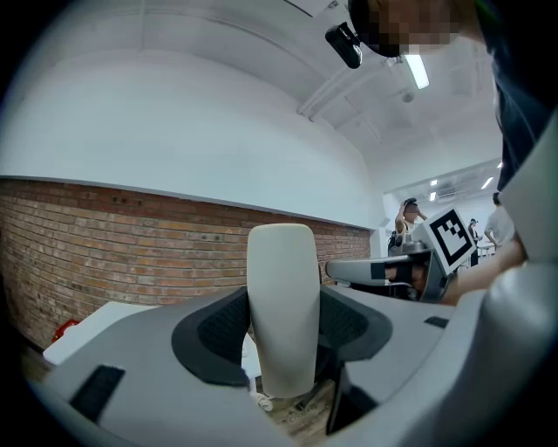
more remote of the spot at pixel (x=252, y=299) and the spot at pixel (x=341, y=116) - the spot at pixel (x=341, y=116)
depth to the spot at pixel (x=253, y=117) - 972 mm
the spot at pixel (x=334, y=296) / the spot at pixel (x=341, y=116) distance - 2479 mm
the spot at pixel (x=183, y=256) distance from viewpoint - 690 mm
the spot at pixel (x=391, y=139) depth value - 1935 mm
